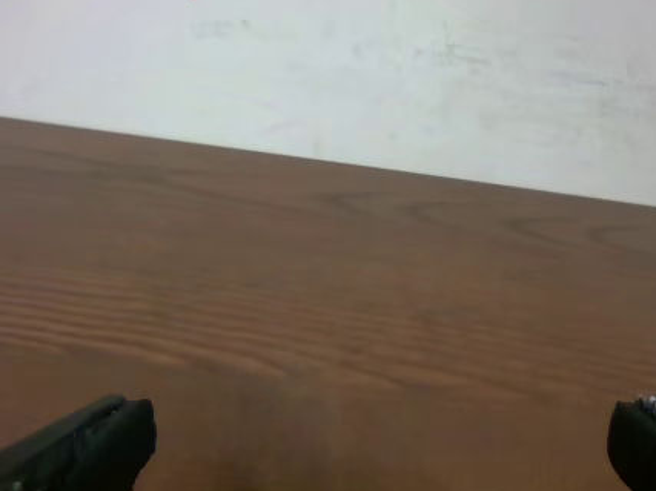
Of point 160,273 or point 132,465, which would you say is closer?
point 132,465

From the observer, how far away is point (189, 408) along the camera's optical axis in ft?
0.972

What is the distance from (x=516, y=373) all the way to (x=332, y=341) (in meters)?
0.131

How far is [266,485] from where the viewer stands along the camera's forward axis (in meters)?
0.258

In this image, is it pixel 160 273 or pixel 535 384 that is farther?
pixel 160 273

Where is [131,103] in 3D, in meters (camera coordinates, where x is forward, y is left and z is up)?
(0.616, 0.229, 0.167)

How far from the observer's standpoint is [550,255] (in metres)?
0.473

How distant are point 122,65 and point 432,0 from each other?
35.3 cm

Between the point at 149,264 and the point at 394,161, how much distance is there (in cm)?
32.3

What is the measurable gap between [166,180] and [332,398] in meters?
0.328

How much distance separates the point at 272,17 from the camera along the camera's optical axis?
541 mm

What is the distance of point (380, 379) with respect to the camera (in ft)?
1.062

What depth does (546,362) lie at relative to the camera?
1.134 feet

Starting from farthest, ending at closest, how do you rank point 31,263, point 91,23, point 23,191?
1. point 91,23
2. point 23,191
3. point 31,263

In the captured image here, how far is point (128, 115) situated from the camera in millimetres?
625

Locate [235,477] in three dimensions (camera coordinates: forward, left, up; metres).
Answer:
(0.261, 0.046, -0.119)

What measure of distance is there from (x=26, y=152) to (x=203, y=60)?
0.210 metres

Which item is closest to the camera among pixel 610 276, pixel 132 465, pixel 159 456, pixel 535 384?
pixel 132 465

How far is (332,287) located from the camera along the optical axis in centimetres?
40.3

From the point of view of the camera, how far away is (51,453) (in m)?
0.073

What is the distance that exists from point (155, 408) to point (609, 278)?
399 millimetres

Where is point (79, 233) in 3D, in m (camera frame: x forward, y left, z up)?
(0.439, 0.205, 0.009)

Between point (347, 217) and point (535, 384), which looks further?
point (347, 217)
